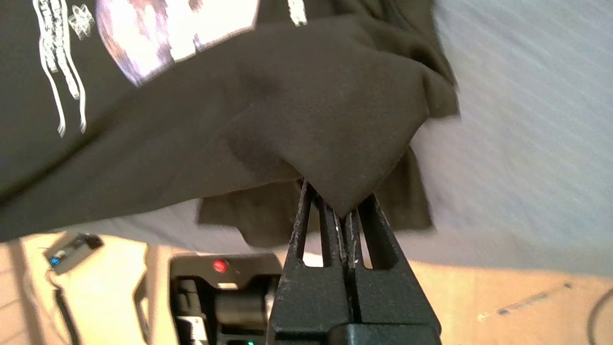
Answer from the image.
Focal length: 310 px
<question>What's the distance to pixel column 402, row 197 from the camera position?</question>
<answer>19 cm</answer>
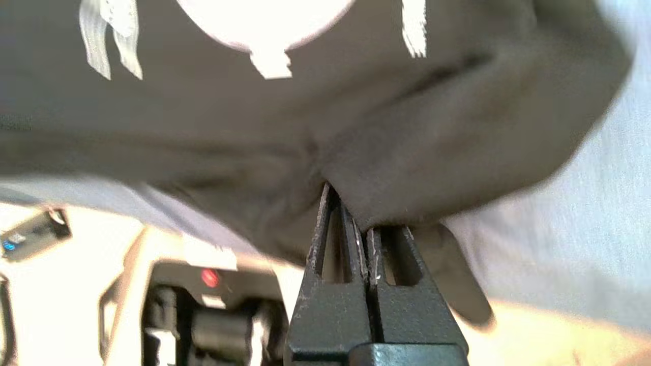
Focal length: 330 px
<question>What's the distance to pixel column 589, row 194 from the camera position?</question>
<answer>18 cm</answer>
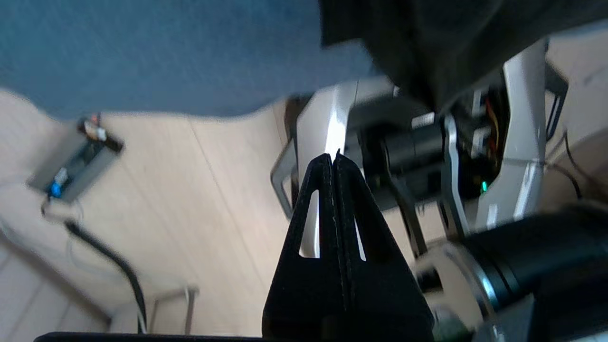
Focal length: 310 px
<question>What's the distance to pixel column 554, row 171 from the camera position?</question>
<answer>104 cm</answer>
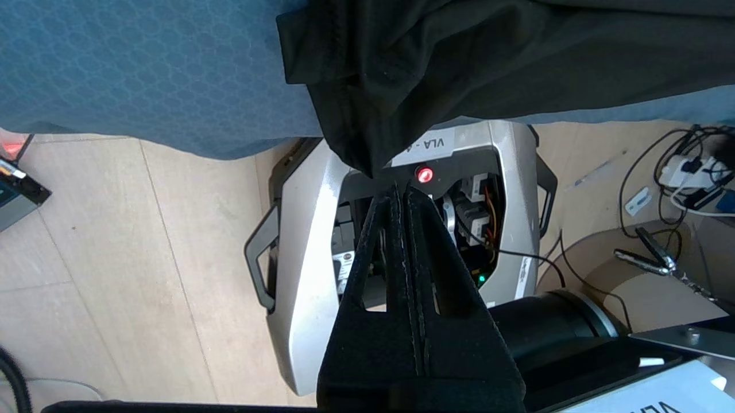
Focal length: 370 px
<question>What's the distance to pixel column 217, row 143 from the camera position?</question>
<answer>22 cm</answer>
